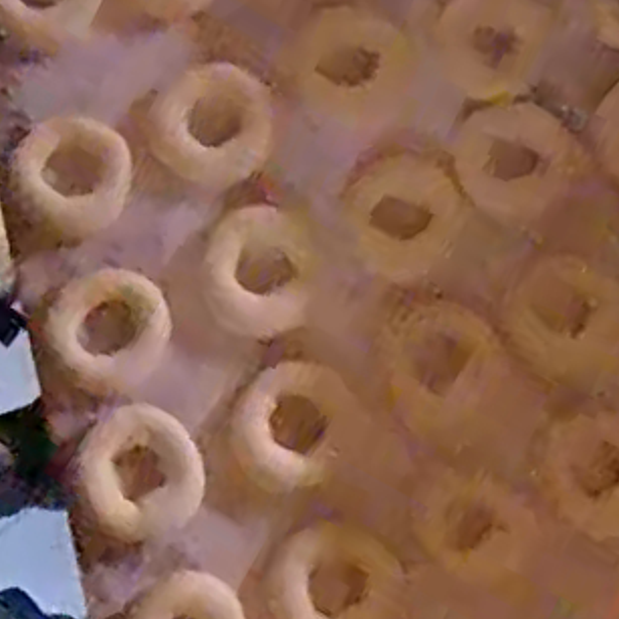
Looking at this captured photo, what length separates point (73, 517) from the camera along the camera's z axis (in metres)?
0.593

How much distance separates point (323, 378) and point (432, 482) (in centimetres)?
8.1

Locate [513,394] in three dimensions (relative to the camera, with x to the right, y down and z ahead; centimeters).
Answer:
(11.0, 4.6, 63.6)

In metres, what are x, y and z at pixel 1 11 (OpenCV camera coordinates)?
(-0.165, -0.160, 0.605)

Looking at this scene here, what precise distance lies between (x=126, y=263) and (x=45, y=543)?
15.4 cm

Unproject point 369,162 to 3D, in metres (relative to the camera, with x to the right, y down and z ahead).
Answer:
(0.033, -0.081, 0.640)

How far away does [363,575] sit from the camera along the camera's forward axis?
611 millimetres

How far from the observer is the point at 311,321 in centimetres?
62.4

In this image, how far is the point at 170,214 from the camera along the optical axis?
0.620m

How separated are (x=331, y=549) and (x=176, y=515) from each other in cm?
8.5

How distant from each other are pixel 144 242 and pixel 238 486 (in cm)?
14.0

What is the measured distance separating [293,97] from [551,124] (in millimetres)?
143

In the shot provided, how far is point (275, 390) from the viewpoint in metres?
0.612

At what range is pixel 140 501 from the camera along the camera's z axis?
1.949 ft

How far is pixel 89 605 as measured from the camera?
589mm

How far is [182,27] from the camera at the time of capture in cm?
62.7

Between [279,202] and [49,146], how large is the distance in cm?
12.8

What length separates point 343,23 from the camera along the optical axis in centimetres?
64.1
